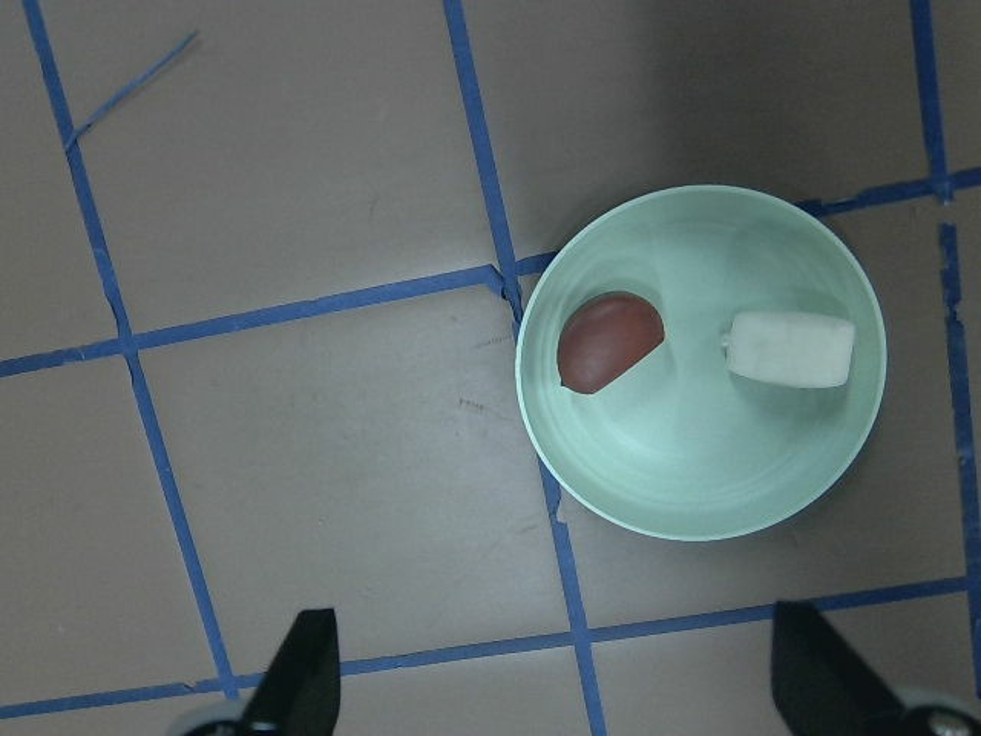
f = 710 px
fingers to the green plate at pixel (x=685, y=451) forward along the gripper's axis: 262 millimeters
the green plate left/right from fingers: right by 99 millimeters
